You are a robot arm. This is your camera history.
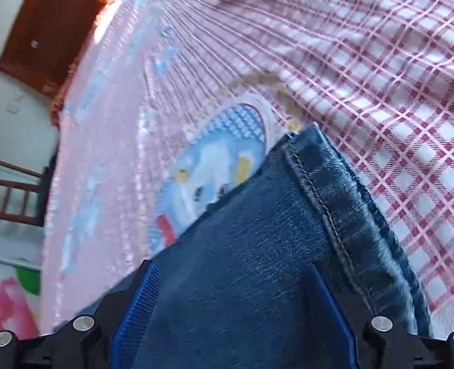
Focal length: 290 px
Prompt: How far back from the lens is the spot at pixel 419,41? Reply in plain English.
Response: Somewhere near 11.3 centimeters.

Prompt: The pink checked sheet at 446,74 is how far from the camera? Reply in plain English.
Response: 9.9 centimeters or so.

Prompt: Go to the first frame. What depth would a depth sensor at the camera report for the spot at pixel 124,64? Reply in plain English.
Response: Somewhere near 63.8 centimeters.

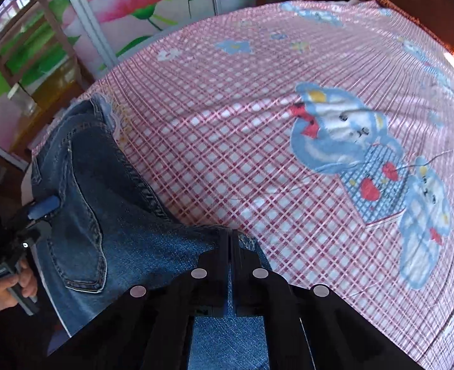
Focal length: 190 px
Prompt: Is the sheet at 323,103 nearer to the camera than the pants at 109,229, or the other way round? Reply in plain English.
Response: The pants, it seems.

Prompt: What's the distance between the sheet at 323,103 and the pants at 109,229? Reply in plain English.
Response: Around 25.4 centimeters, point to point.

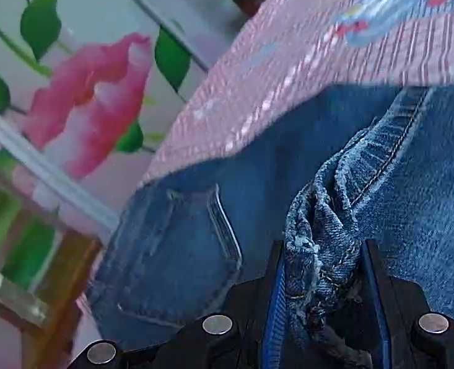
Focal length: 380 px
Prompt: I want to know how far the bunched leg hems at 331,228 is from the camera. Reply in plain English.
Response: Estimated at 12.6 centimeters.

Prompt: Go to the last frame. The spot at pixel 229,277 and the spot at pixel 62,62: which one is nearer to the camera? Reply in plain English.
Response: The spot at pixel 229,277, I think.

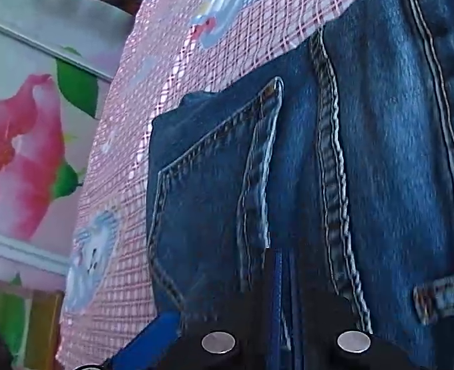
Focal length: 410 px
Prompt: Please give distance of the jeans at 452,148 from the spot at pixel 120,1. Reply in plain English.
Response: Close to 157.6 centimeters.

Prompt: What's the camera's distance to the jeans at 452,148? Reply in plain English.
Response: It's roughly 11.5 centimeters from the lens.

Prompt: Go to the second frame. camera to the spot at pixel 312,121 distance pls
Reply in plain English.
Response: Roughly 18.9 centimeters from the viewpoint.

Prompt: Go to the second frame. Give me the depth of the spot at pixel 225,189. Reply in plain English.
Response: Approximately 17.0 centimeters.

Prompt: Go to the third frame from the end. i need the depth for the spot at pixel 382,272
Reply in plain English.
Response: Looks like 12.5 centimeters.

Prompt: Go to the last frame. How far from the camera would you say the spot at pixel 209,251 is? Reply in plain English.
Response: It's 20.8 centimeters away.

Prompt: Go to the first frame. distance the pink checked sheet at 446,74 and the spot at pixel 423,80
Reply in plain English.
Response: My estimate is 1.3 centimeters.

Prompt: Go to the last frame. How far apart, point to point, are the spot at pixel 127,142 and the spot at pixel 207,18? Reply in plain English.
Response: About 18.1 centimeters apart.

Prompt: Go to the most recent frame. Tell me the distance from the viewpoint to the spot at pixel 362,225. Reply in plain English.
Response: Roughly 13.9 centimeters.

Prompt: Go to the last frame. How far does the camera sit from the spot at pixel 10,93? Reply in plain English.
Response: 141.5 centimeters or so.

